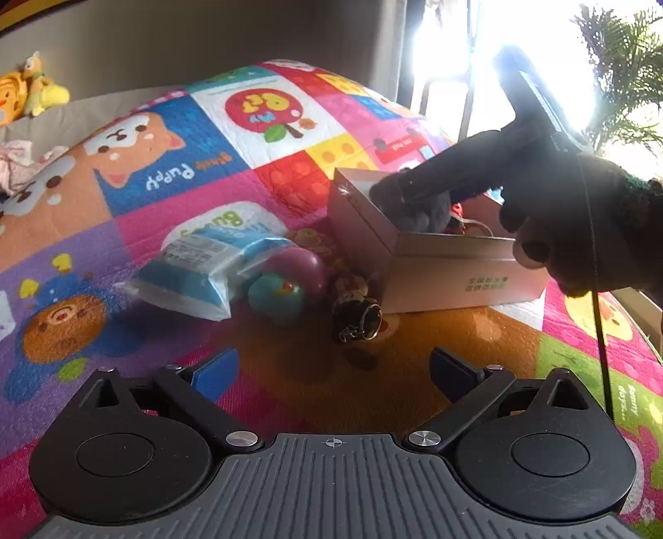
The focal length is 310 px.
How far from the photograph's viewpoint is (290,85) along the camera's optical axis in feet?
1.665

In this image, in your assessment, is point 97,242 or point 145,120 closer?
point 97,242

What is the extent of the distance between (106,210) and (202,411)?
30.2 cm

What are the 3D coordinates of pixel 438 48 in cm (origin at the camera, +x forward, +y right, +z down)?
(231.3, 104.1, -221.2)

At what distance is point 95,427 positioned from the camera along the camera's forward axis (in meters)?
0.053

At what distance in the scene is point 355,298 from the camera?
0.212 meters

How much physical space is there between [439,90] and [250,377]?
11.471 ft

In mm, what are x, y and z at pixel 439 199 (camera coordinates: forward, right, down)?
(232, 85, -60)

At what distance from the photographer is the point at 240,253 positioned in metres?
0.211

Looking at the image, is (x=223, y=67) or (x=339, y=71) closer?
(x=339, y=71)

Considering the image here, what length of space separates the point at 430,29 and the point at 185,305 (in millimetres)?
3156

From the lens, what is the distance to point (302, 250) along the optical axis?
0.767 ft

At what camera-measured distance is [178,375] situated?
3.64 inches

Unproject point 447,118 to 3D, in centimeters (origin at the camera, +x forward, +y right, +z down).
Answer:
(274.9, 118.7, -160.4)

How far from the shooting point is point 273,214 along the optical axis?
0.375 meters

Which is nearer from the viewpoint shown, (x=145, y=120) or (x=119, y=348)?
(x=119, y=348)

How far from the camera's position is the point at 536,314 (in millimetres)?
265

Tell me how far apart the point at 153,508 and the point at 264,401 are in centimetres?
12.9

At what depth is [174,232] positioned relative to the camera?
0.300m

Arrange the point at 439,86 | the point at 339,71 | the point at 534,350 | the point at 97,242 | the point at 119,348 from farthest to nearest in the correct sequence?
the point at 439,86
the point at 339,71
the point at 97,242
the point at 534,350
the point at 119,348

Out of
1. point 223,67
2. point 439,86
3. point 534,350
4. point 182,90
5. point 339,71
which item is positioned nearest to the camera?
point 534,350

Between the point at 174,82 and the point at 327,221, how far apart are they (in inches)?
42.05

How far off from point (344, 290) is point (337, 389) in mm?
76
